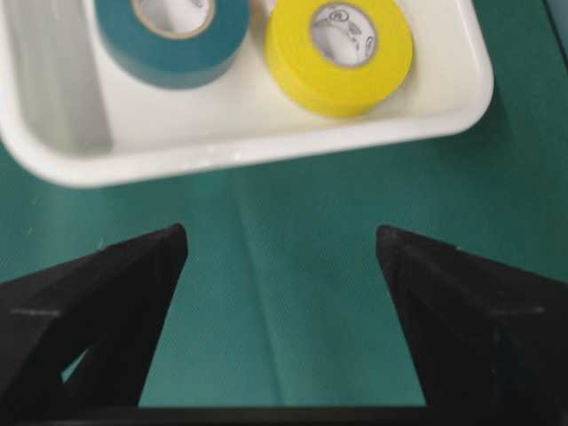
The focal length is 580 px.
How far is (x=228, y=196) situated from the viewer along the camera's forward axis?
0.909ft

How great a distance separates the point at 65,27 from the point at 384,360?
8.66 inches

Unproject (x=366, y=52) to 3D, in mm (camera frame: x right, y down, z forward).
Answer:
(45, -87, 296)

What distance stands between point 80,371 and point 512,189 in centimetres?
27.1

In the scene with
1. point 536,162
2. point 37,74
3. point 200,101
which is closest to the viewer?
point 37,74

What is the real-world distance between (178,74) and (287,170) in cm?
7.0

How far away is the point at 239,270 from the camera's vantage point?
0.270m

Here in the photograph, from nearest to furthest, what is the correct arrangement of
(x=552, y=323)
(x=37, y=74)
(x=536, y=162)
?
(x=552, y=323) < (x=37, y=74) < (x=536, y=162)

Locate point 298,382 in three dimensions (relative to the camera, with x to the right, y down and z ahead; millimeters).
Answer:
(8, 74, 266)

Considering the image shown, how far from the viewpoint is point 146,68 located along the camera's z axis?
263 mm

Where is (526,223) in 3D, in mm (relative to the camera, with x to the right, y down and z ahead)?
(137, 1, 321)

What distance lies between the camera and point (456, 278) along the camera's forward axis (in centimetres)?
10.5

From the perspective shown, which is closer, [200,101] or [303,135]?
[303,135]

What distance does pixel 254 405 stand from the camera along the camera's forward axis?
259 mm

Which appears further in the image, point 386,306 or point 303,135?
point 386,306

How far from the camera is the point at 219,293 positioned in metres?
0.265

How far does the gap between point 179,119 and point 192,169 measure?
53mm

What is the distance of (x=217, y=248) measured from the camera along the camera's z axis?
0.885ft

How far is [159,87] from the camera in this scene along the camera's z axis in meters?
0.275

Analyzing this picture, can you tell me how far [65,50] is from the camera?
10.57 inches

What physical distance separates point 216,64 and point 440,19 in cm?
11.8

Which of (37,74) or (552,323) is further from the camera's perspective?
(37,74)

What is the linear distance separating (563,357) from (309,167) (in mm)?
221
